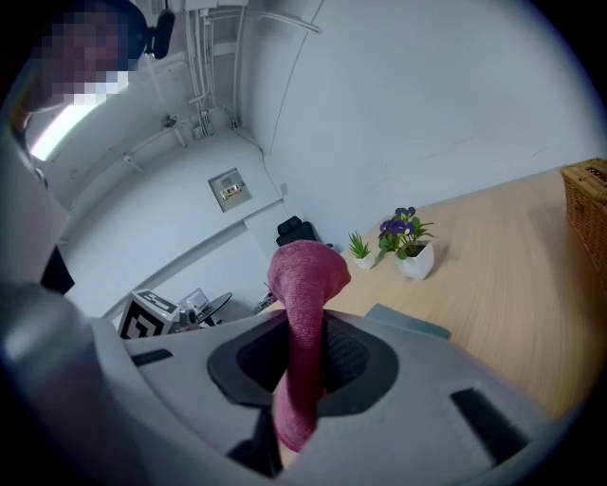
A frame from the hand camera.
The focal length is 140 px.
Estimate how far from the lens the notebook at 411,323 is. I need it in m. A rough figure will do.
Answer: 0.2 m
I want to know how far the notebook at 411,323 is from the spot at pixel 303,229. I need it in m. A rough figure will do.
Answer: 1.9 m
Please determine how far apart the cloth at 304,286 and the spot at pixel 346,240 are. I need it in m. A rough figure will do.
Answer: 1.5 m
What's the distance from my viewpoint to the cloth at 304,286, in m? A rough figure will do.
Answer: 0.1 m
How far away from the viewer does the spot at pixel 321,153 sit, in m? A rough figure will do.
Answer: 1.2 m
